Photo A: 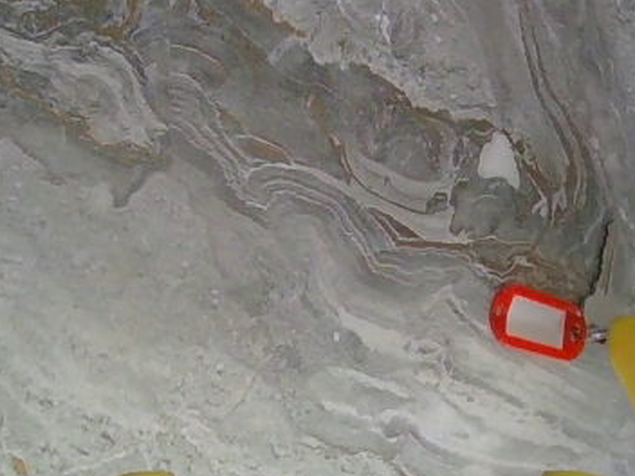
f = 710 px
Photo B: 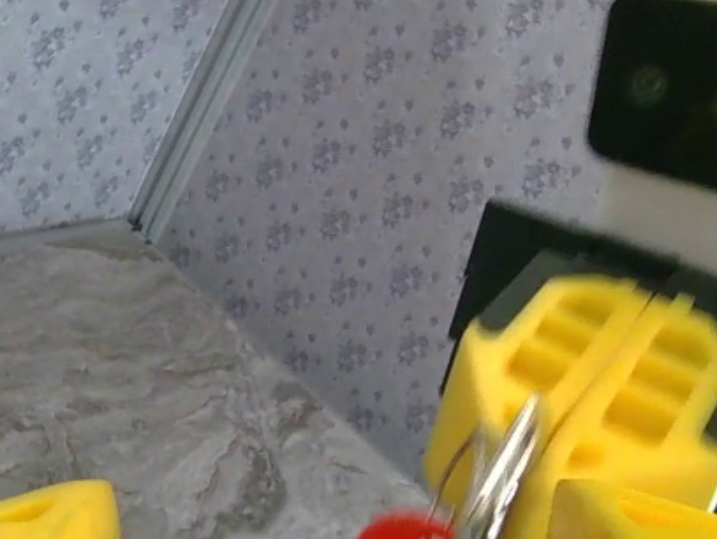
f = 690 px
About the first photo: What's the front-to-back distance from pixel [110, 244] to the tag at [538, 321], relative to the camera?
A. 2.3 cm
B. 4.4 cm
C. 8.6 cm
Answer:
C.
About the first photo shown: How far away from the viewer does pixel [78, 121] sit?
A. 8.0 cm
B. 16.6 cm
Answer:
B.
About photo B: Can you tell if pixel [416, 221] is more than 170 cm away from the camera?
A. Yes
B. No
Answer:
B.
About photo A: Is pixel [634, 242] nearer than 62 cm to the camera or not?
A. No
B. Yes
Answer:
B.
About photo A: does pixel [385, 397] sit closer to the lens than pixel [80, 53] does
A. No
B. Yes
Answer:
A.
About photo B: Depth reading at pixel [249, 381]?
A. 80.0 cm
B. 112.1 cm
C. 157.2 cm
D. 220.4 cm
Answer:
A.
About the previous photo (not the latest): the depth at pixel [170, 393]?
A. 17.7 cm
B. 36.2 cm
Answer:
A.
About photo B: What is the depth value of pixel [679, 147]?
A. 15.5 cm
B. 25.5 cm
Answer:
A.
